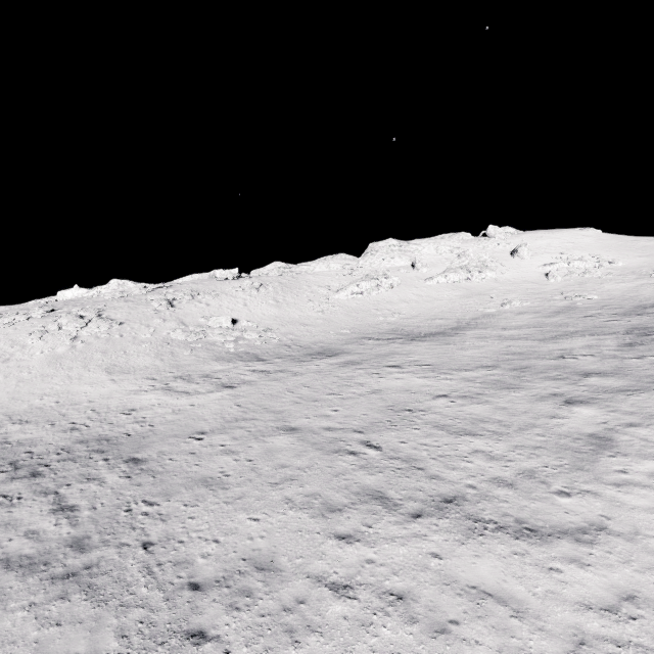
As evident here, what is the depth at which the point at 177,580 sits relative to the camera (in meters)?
8.24

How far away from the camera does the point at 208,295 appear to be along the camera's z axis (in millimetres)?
43625

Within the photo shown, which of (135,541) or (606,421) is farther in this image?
(606,421)

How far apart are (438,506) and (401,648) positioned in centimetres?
431

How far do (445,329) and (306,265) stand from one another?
37582 millimetres

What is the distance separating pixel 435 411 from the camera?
53.3 feet

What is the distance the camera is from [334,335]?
115ft

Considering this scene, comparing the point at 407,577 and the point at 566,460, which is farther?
the point at 566,460

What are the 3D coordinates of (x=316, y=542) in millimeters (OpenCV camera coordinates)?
(-304, 6100, 9273)

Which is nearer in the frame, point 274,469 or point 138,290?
point 274,469

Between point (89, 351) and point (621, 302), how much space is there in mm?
54840

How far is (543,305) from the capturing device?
131 feet

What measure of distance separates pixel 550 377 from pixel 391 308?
27.1 metres

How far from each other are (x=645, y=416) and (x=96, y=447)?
24.3 m

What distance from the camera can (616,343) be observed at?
22.5 meters

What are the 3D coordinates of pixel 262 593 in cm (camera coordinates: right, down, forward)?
(-157, 643, 789)

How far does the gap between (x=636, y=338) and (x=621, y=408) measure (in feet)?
39.5

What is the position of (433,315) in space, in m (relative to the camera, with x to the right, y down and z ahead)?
(13.43, -1.48, 41.12)

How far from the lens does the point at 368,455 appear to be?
1311 centimetres

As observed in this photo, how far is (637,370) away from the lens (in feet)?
58.9

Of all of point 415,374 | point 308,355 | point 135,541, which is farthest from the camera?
point 308,355

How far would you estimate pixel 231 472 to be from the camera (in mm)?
12469

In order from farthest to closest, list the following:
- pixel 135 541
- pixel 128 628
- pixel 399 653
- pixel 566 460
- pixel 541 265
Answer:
pixel 541 265 → pixel 566 460 → pixel 135 541 → pixel 128 628 → pixel 399 653
